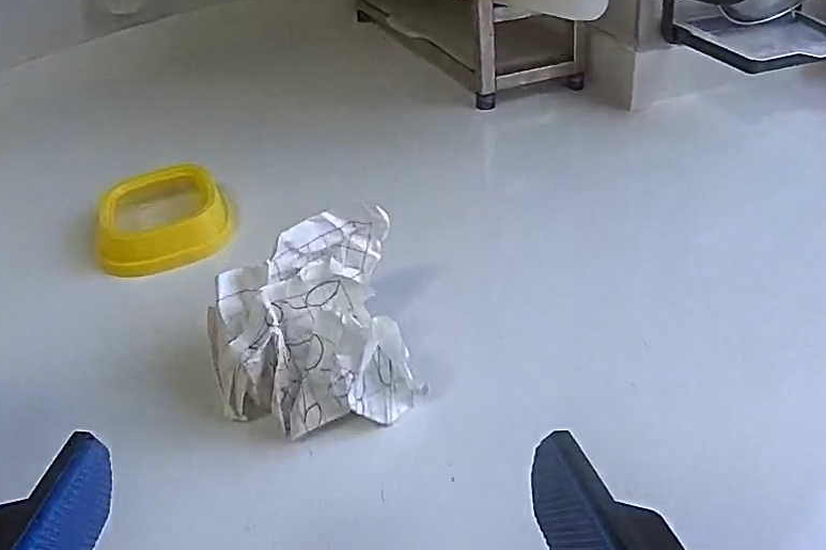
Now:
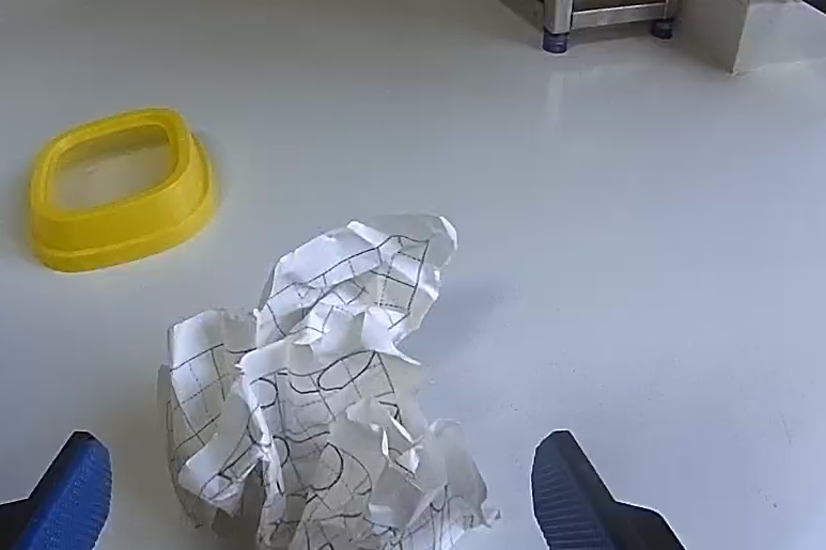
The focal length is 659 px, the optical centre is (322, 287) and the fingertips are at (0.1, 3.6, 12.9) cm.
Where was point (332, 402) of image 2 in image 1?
[317, 308]
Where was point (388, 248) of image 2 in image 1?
[347, 229]
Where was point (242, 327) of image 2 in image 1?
[259, 273]
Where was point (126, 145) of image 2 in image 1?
[168, 191]
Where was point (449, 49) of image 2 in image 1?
[407, 112]
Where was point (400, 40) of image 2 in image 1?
[367, 109]
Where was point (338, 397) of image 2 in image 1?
[320, 306]
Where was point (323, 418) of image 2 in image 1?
[311, 317]
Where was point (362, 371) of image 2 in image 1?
[333, 294]
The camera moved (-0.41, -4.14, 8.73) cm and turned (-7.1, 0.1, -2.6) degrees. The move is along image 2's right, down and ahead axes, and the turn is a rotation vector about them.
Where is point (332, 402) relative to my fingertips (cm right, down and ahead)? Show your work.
In image 1: (317, 308)
Lens distortion: small
Corrected for the turn = (317, 308) rotated by (7.1, -0.1, 2.6) degrees = (317, 226)
Parallax in y = 226 − 402 = -176 px
Pixels from centre = 226 − 287 = -61 px
Depth = (focal length × move down − pixels from centre × move ahead) ÷ parallax = (659 × (-4.14) − (-61) × 8.73) ÷ (-176) = (-2728.26 − (-532.53)) ÷ (-176) = -2195.73 ÷ (-176) = 12.5 cm
Right of the camera = (x − centre x) × depth ÷ focal length = (332 − 322) × 12.5 ÷ 659 = 0.2 cm
Down from the camera = (y − centre y) × depth ÷ focal length = (402 − 287) × 12.5 ÷ 659 = 2.2 cm
From the fingertips = (right, down, depth) − fingertips = (0.2, 2.2, 12.5) − (0.1, 3.6, 12.9) = (0.1, -1.4, -0.4) cm
Between the fingers? maybe
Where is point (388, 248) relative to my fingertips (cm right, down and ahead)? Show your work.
In image 1: (347, 229)
Lens distortion: small
Corrected for the turn = (347, 229) rotated by (7.1, -0.1, 2.6) degrees = (351, 147)
Parallax in y = 147 − 248 = -101 px
Pixels from centre = 147 − 287 = -140 px
Depth = (focal length × move down − pixels from centre × move ahead) ÷ parallax = (659 × (-4.14) − (-140) × 8.73) ÷ (-101) = (-2728.26 − (-1222.2)) ÷ (-101) = -1506.06 ÷ (-101) = 14.9 cm
Right of the camera = (x − centre x) × depth ÷ focal length = (388 − 322) × 14.9 ÷ 659 = 1.5 cm
Down from the camera = (y − centre y) × depth ÷ focal length = (248 − 287) × 14.9 ÷ 659 = -0.9 cm
From the fingertips = (right, down, depth) − fingertips = (1.5, -0.9, 14.9) − (0.1, 3.6, 12.9) = (1.4, -4.5, 2.0) cm
Between the fingers? no
